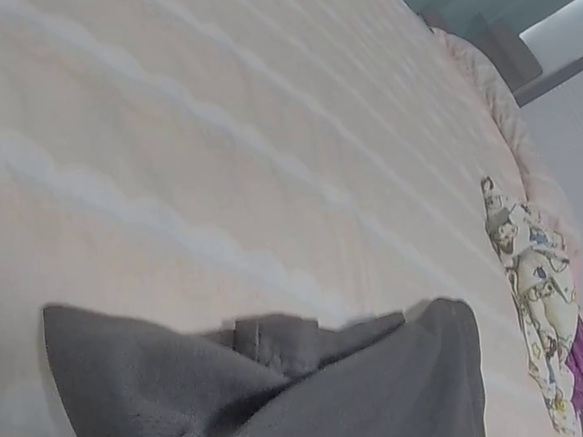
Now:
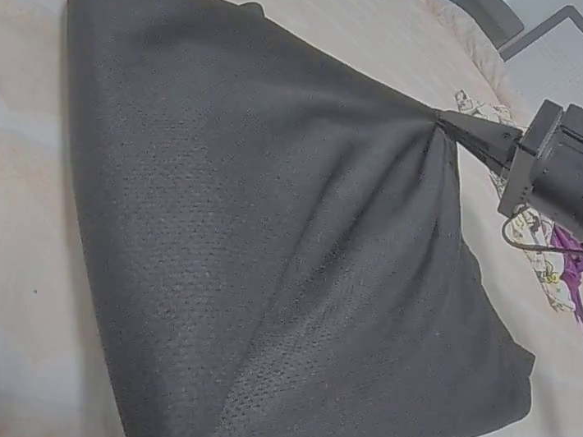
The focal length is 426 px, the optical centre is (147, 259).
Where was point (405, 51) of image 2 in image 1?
[439, 148]
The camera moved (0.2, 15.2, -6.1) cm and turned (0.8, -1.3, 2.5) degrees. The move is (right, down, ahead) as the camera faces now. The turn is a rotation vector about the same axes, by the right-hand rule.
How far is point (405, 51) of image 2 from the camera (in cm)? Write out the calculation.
In image 1: (439, 148)
Lens distortion: too large to triangulate
Estimated depth ≈ 52.5 cm
